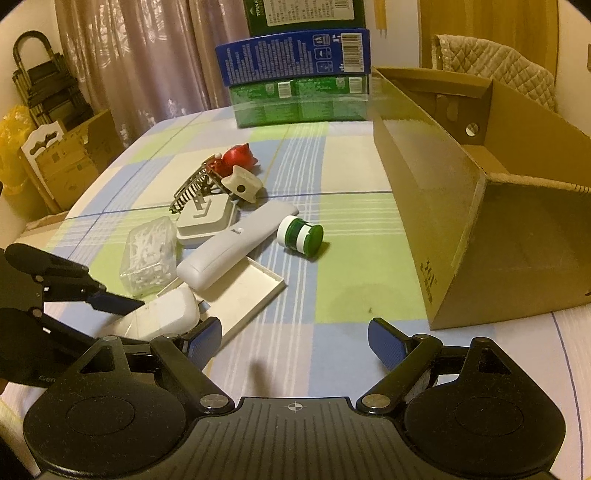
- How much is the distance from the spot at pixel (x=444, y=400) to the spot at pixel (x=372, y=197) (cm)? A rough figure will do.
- 28 centimeters
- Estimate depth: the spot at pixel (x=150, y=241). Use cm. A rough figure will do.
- 27 centimeters
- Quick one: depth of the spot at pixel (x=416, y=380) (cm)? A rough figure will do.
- 7 centimeters
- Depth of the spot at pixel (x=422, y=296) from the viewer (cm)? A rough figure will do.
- 21 centimeters
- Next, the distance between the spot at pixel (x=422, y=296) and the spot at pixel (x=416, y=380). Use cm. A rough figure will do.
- 16 centimeters
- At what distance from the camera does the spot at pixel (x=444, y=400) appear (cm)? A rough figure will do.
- 5 centimeters
